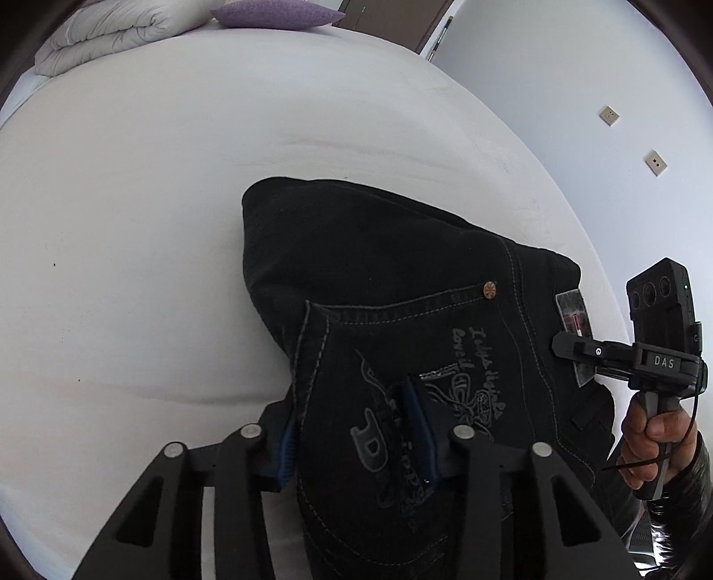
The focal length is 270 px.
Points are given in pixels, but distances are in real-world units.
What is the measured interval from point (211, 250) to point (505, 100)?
1.942 m

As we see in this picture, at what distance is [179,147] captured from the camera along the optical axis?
0.561 ft

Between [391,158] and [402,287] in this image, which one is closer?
[402,287]

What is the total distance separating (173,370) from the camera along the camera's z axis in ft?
0.355

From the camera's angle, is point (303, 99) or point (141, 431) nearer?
point (141, 431)

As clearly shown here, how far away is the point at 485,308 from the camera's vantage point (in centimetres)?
15.1

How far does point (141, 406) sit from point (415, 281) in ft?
0.518

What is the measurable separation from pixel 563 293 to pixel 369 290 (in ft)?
0.544

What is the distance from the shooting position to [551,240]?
0.993ft

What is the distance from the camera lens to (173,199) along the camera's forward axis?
0.485ft

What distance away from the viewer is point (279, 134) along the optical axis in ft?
0.698

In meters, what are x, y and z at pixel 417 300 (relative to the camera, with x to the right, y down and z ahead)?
(0.034, -0.005, 0.146)

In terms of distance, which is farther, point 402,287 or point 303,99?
point 303,99

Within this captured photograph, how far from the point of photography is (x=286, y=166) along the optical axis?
0.194 metres

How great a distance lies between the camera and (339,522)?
84 millimetres

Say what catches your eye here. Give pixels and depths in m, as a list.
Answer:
- white bed (133, 222): 0.130 m
- black jeans (401, 277): 0.148 m

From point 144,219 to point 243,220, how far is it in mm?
73

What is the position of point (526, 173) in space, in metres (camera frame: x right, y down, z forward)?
(0.326, -0.256, 0.398)
